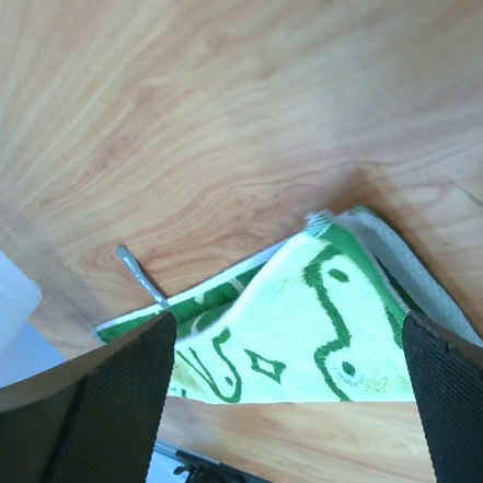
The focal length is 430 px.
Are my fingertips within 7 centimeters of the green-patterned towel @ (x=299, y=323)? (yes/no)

no

